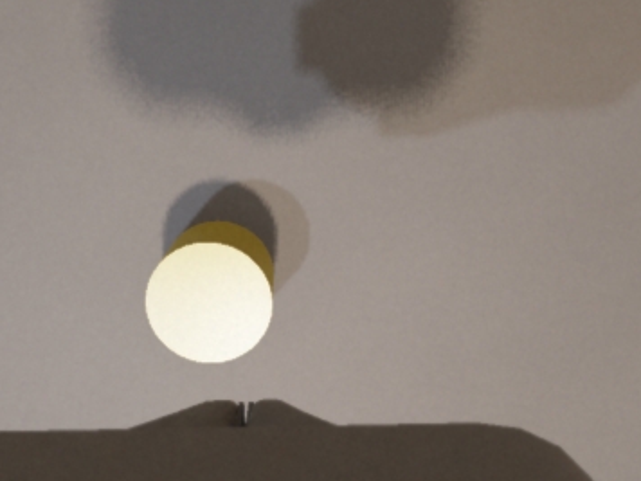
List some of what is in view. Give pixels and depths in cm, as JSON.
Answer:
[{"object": "cylinder", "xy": [211, 292], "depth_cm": 22.0}]

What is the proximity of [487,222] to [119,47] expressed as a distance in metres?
0.133

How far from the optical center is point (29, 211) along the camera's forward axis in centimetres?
24.4

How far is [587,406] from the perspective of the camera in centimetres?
26.9

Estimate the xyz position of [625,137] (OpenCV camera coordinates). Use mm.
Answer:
(101, -34, 247)

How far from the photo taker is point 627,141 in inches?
9.73

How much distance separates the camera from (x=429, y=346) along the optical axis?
0.261 metres

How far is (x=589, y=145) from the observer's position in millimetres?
247

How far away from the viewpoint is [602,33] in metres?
0.239

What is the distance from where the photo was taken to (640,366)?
26.6 cm

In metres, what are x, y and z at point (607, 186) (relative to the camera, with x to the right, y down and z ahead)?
(0.096, -0.018, 0.250)

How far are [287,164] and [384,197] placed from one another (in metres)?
0.034

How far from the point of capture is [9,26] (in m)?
0.231
